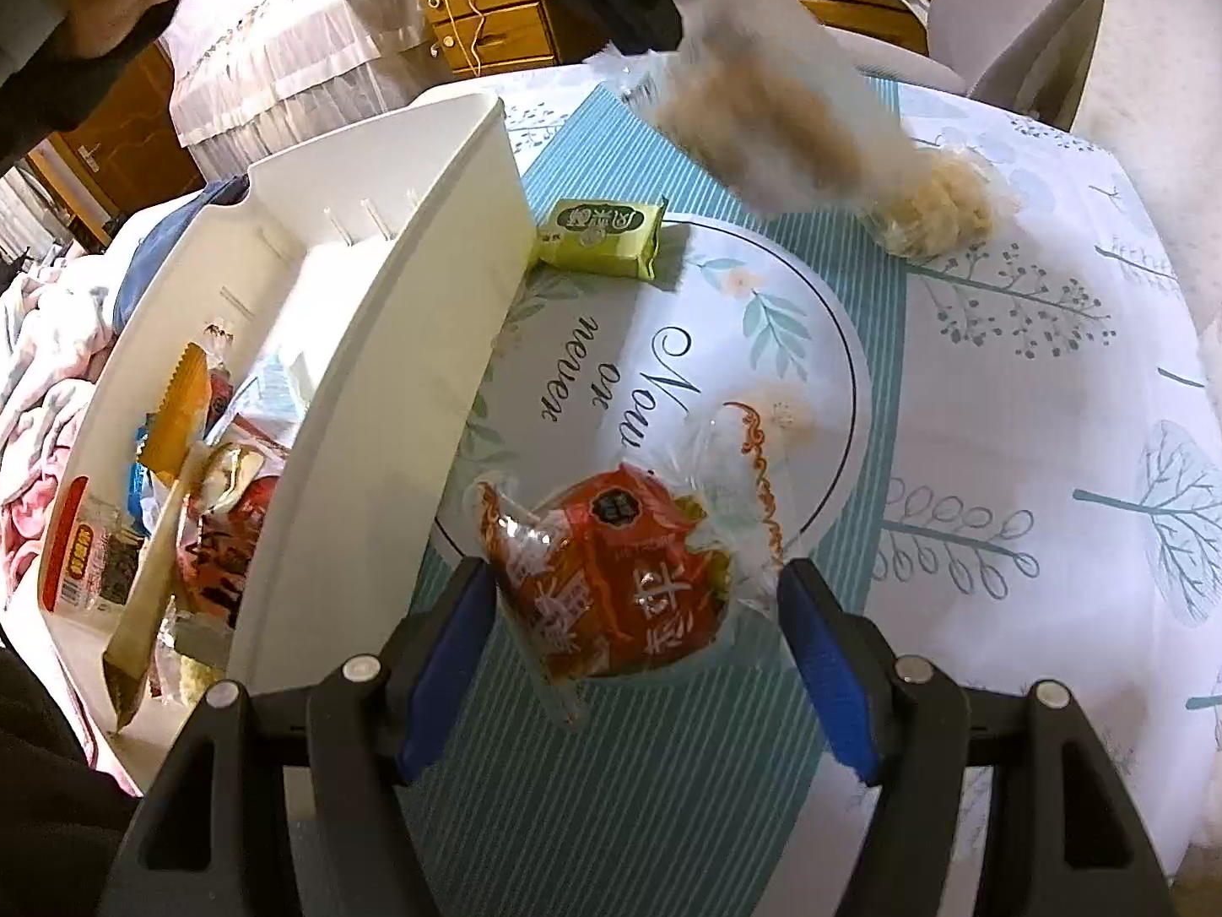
### Quick check: the orange-red snack packet at [603, 585] wider than 10 cm?
no

### Length of the straight line joining the small green packet at [585, 235] and the orange-red snack packet at [603, 585]?
18.2 cm

### How far away does the small green packet at [585, 235] sit from the point where this was shot?
23.3 cm

